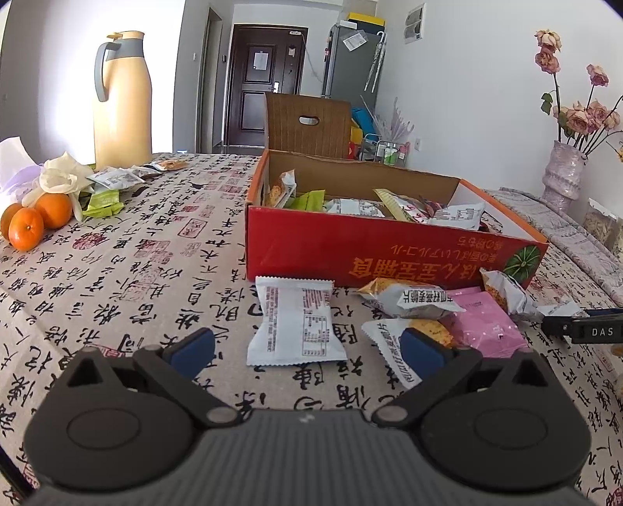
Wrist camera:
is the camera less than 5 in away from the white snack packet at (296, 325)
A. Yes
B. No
B. No

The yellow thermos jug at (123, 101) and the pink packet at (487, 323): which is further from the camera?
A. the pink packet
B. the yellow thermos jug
B. the yellow thermos jug

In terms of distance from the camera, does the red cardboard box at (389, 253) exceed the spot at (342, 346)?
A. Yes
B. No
A. Yes

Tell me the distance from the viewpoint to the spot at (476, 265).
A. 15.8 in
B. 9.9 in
B. 9.9 in

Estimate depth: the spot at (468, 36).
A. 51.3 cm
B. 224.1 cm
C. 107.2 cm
C. 107.2 cm

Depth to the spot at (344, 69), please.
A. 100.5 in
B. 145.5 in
A. 100.5 in

